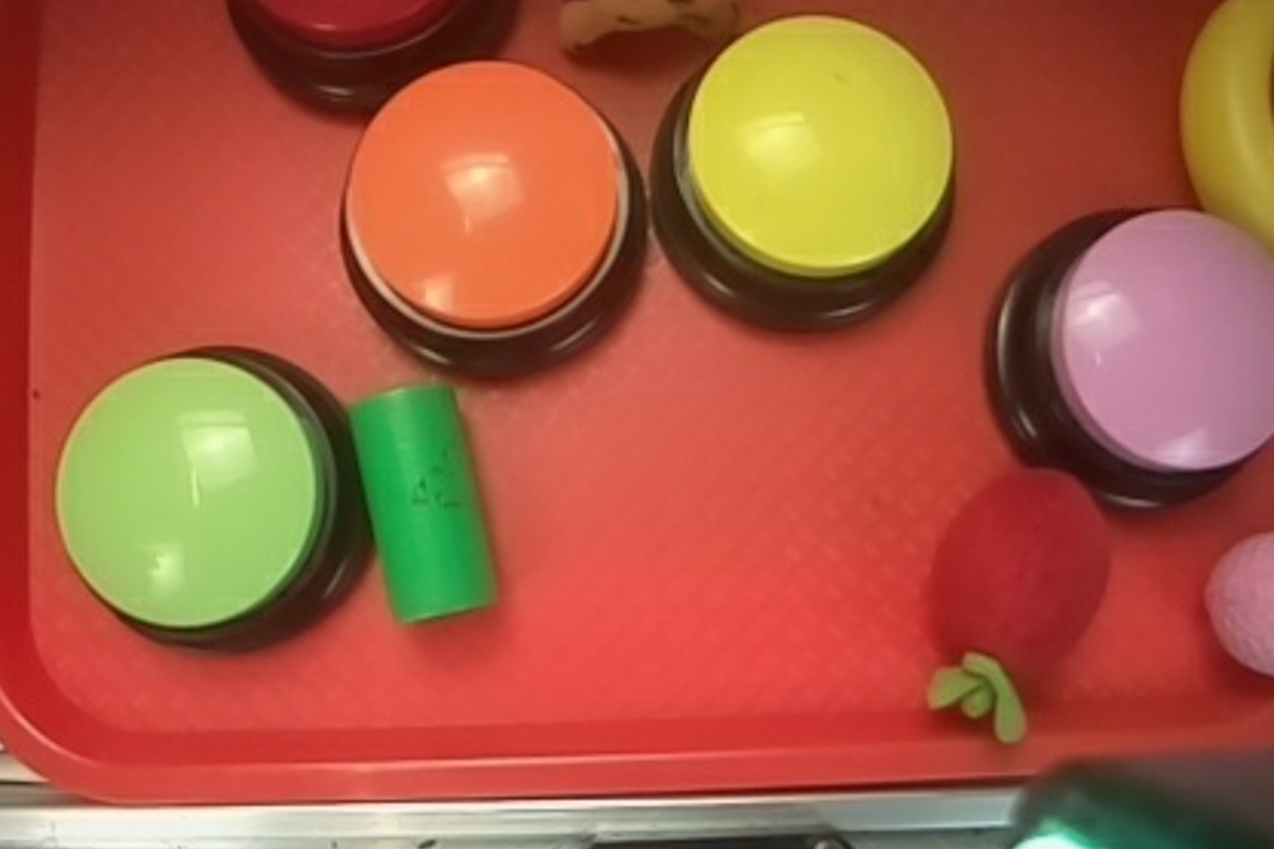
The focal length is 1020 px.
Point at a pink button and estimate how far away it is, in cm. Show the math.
Location: (1180, 335)
Opposite edges: (1179, 213), (1179, 470)
Apparent size = 470 − 213 = 257 px
True size ≈ 7.0 cm
Distance = focal length × true size ÷ apparent size = 1020 × 7.0 ÷ 257 = 27.8 cm
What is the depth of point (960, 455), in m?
0.296
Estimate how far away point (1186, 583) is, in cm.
29.5
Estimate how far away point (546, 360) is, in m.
0.287
